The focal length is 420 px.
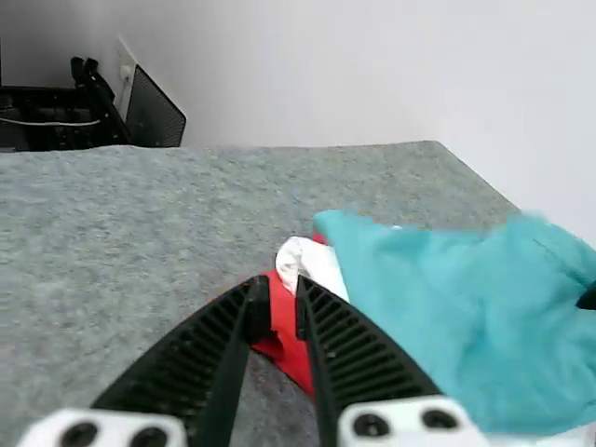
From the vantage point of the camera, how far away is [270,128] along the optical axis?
0.642 m

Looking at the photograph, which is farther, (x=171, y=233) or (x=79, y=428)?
(x=171, y=233)

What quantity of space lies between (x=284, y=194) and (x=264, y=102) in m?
0.343

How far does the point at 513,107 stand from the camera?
1.333 ft

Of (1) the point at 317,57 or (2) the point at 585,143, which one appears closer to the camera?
(2) the point at 585,143

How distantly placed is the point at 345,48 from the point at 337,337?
1.579 feet

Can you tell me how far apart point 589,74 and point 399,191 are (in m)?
0.184

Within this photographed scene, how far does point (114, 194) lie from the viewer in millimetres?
285

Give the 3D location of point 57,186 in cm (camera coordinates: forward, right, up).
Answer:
(27.5, -14.8, 2.0)

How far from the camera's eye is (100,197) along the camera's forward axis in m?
0.279

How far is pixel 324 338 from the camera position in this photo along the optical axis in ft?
0.334

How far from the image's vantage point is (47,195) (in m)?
0.267

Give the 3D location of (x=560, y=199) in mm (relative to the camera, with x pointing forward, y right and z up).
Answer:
(401, 257, 18)

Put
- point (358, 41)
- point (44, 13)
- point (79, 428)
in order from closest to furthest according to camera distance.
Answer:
point (79, 428) → point (358, 41) → point (44, 13)

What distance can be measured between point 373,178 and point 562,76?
185mm

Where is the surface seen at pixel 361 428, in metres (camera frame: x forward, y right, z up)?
(0.073, 0.013, -0.036)

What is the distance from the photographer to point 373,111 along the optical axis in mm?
515

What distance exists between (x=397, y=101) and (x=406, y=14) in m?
0.091

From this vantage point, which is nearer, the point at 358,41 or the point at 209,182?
the point at 209,182

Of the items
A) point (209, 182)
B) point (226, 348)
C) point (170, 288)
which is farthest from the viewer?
point (209, 182)

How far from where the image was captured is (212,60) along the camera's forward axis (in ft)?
2.245

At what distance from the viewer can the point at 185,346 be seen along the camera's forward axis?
0.312ft

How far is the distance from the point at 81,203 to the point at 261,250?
0.118m
